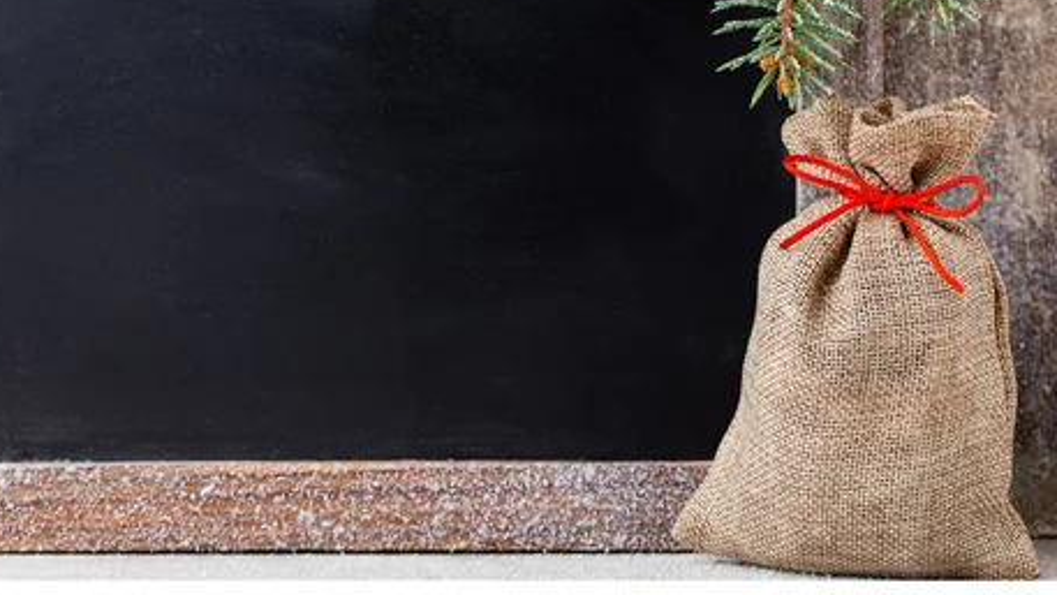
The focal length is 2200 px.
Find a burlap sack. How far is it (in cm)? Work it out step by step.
Position in the image: (873, 378)
Opposite edges: (854, 573), (896, 100)
Size in pixels = sqrt((896 - 854)**2 + (573 - 100)**2) = 475 px
Real size ~ 16.9 cm
Distance = focal length * real size / size in pixels = 2200 * 16.9 / 475 = 78.3 cm
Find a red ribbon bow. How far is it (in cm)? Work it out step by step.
Position in the image: (882, 202)
Opposite edges: (782, 165), (972, 211)
Size in pixels = sqrt((972 - 782)**2 + (211 - 165)**2) = 195 px
Real size ~ 7.1 cm
Distance = focal length * real size / size in pixels = 2200 * 7.1 / 195 = 80.1 cm
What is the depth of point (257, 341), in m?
0.855
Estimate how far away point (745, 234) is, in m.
0.853
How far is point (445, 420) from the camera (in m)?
0.854
